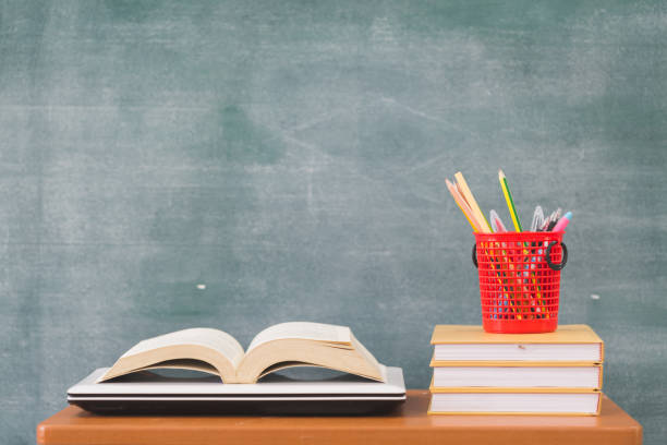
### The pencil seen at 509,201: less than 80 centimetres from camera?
Nope

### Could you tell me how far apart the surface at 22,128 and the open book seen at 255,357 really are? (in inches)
Around 19.3 inches

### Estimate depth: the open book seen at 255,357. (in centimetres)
Around 107.5 centimetres

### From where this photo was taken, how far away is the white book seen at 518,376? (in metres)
Around 1.073 metres

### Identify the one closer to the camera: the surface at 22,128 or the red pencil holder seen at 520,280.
The red pencil holder seen at 520,280

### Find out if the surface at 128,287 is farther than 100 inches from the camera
Nope

